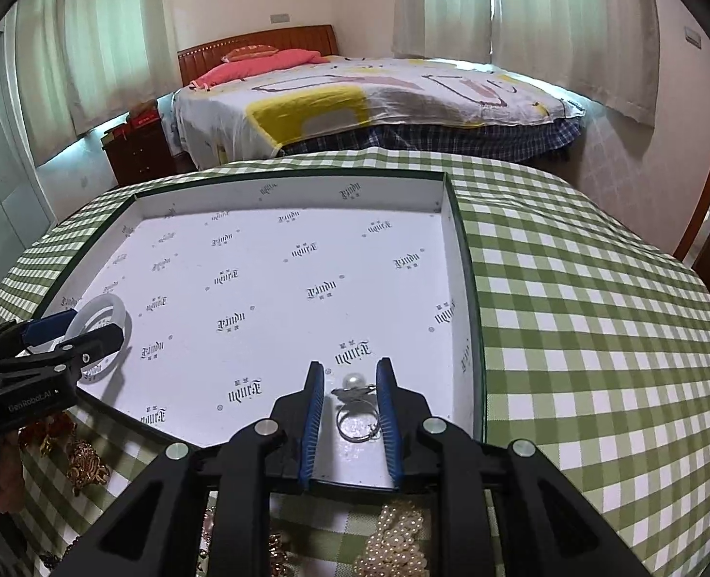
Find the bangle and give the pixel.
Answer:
[112, 304]

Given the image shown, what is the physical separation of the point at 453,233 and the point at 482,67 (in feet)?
5.552

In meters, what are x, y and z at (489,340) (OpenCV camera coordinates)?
(0.077, 0.029, 0.156)

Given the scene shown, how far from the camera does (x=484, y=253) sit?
20.7 centimetres

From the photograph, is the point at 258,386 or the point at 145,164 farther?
the point at 145,164

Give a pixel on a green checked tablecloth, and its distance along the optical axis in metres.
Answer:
(577,304), 0.169 metres

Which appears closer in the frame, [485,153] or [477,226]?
[477,226]

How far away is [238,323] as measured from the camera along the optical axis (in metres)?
0.169

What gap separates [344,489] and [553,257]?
22.5 centimetres

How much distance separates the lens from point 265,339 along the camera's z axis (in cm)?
16.0

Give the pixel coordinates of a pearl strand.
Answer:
(397,546)

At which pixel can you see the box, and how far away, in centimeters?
(291, 198), 24.7 centimeters

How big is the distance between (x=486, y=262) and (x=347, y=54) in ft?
9.198

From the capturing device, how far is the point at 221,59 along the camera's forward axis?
1622mm

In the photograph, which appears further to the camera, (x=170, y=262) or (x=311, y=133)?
(x=311, y=133)

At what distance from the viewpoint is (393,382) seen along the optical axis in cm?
9.9

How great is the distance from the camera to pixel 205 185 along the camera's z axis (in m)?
0.248

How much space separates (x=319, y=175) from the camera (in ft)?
0.757

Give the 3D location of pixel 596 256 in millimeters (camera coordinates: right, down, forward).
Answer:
(223, -32, 205)

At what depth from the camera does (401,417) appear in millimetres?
80
